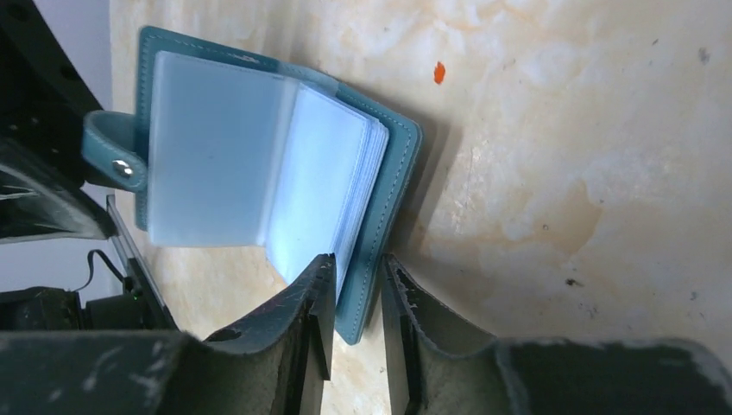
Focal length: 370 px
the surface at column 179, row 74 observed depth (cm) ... 15.4
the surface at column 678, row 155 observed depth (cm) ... 8.5
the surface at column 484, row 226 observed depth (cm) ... 12.4
